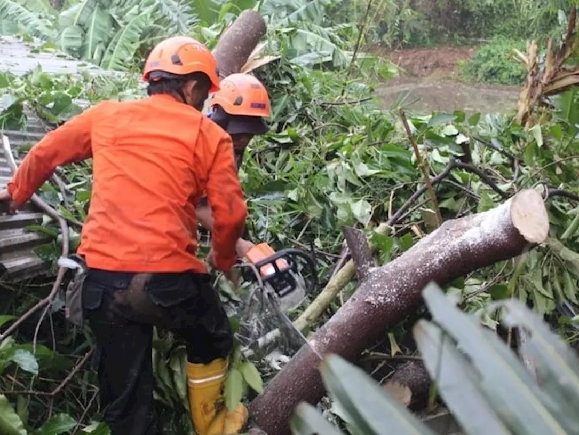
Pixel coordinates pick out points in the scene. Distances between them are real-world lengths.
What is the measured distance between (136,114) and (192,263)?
617 millimetres

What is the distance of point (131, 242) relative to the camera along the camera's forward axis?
2652 millimetres

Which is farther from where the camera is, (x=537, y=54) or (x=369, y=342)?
(x=537, y=54)

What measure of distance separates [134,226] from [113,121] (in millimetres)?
431

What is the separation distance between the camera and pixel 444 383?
686 mm

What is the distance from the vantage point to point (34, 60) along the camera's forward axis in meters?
6.08

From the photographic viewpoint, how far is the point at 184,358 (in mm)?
3026

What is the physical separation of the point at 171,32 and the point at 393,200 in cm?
564

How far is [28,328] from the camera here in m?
3.20

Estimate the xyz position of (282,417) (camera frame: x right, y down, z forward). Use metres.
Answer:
(-0.03, 0.80, 2.87)

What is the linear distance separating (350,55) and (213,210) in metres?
5.60

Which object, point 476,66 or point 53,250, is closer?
point 53,250

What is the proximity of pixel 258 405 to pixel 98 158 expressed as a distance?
1171 mm

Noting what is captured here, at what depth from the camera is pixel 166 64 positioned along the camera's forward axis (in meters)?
2.83

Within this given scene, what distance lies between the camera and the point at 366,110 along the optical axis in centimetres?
577

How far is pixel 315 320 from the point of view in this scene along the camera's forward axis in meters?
3.31

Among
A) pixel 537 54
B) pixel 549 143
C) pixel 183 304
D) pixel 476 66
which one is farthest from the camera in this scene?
pixel 476 66

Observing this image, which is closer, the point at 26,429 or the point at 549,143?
the point at 26,429

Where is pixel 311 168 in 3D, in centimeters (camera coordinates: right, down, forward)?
(13, -30, 442)

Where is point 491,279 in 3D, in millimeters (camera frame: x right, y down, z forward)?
(1014, 313, 3595)

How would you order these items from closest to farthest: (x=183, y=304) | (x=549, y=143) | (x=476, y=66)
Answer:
(x=183, y=304), (x=549, y=143), (x=476, y=66)

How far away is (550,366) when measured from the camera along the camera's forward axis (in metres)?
0.70

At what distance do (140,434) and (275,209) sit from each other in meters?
1.62
